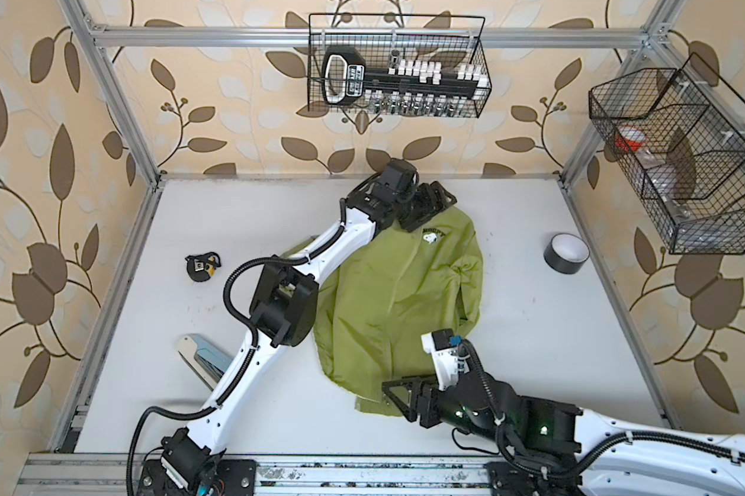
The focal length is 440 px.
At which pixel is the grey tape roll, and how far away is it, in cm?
(564, 253), 105.9 cm
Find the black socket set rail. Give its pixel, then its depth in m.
(399, 86), 0.860 m
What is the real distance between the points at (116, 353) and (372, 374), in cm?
54.9
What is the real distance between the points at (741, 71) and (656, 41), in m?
0.196
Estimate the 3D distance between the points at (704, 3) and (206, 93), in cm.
107.1
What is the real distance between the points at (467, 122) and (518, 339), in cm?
54.8
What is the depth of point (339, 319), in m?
0.896
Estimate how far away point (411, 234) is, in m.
0.977
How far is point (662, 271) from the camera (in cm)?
93.1
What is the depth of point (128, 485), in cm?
74.3
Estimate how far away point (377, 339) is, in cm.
91.2
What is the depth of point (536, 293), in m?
0.991
